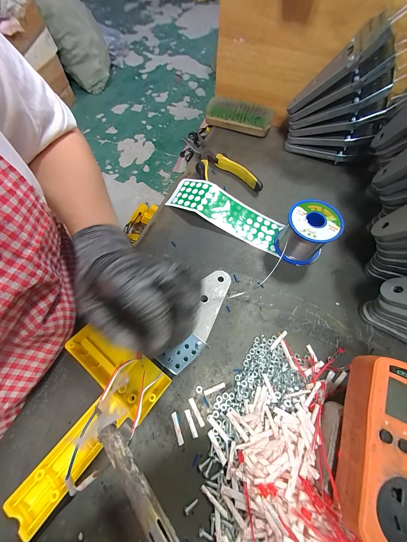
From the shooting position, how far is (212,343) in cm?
24.4

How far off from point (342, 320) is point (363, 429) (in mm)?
134

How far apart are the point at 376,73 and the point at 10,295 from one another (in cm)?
50.5

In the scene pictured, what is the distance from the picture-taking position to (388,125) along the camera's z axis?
0.922 feet

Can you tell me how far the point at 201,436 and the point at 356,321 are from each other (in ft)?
0.782

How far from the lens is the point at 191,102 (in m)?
1.952

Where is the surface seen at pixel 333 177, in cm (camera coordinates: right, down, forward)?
(24.9, -18.0, 37.6)

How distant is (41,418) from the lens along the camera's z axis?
8.36 inches

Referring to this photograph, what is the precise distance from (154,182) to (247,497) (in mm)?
1564

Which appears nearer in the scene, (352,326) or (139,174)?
(352,326)

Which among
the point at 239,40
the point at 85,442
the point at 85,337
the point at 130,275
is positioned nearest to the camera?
the point at 130,275

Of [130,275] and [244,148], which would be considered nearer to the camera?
[130,275]

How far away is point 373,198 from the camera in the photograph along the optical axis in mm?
345

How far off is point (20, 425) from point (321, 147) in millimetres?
595

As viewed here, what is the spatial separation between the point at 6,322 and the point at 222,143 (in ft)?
1.387

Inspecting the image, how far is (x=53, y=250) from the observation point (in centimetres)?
20.8

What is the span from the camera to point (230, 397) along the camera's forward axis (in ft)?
0.721

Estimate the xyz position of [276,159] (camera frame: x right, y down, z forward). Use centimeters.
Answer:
(14.4, -22.0, 38.6)

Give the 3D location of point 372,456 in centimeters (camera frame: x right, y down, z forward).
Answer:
(12.6, 13.8, 14.6)

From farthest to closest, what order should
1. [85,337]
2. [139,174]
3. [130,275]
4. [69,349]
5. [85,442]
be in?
[139,174], [85,337], [69,349], [85,442], [130,275]

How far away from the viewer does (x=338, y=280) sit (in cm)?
28.3

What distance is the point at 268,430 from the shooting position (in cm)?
19.7

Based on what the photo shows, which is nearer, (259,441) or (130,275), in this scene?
(130,275)
